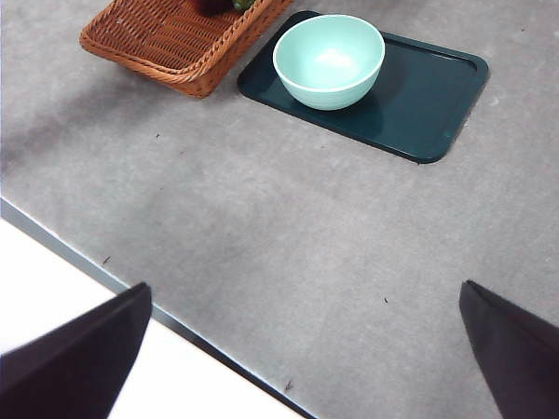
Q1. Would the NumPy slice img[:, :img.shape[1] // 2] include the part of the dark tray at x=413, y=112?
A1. no

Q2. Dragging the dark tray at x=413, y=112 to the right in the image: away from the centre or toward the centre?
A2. away from the centre

